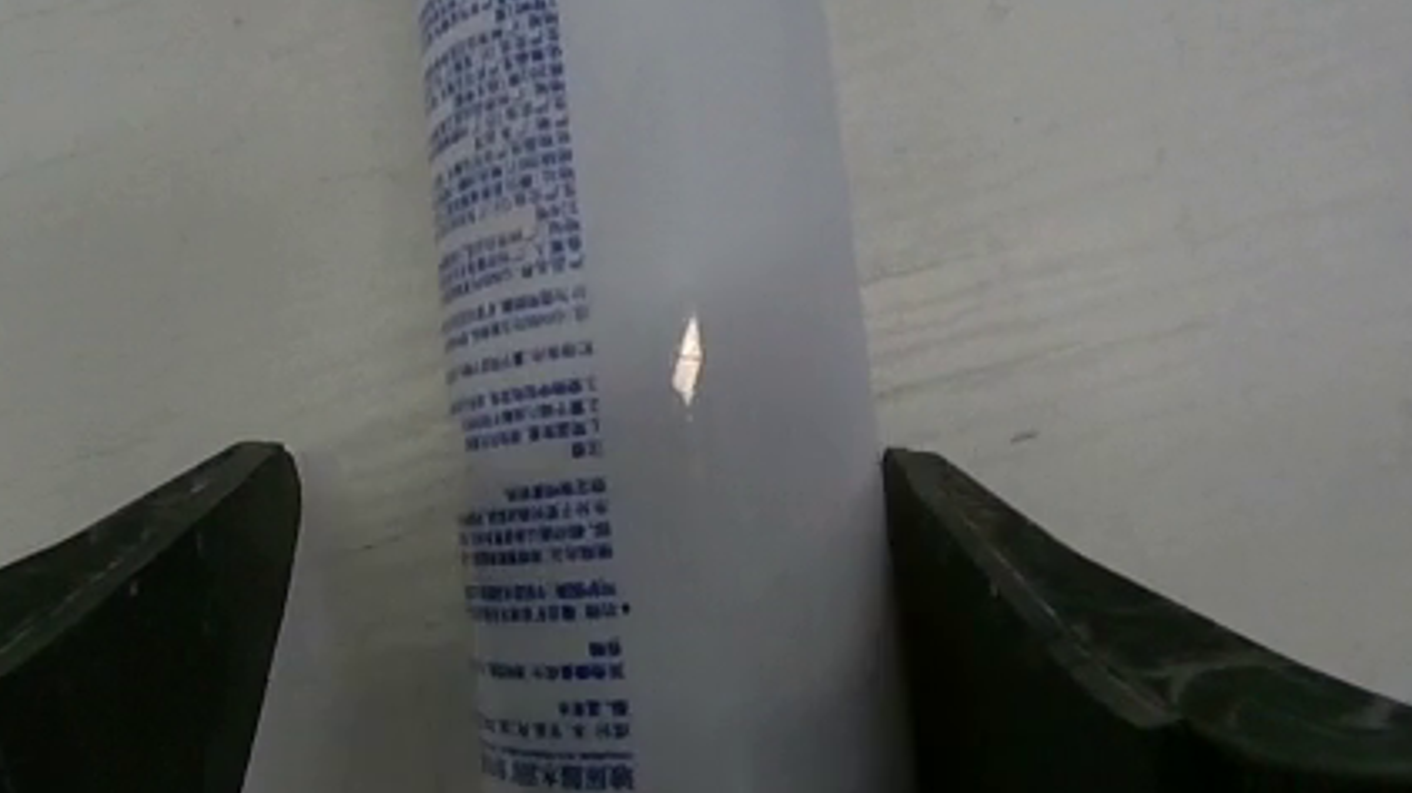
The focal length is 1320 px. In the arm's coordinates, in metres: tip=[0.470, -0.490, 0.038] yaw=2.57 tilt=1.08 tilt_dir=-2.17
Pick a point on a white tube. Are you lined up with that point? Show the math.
White tube: at (657, 342)
Where the gripper would land if it went straight down: (580, 478)
Error right in the picture ≈ 0.007 m
Error up in the picture ≈ 0.010 m
Picture right, in the arm's axes = (cos(yaw), sin(yaw)) = (cos(2.57), sin(2.57)) = (-0.841, 0.541)
Picture up, in the arm's axes = (-sin(yaw), cos(yaw)) = (-0.541, -0.841)
Move = error right * picture right + error up * picture up = 0.007 * (-0.841, 0.541) + 0.010 * (-0.541, -0.841) = (-0.011, -0.005) m
New position = tip + move = (0.470, -0.490) + (-0.011, -0.005) = (0.459, -0.495) m
Distance to move = sqrt((-0.011)^2 + (-0.005)^2) = 0.012 m
Lined up (within 0.02 m)? 0.012 < 0.02, so yes
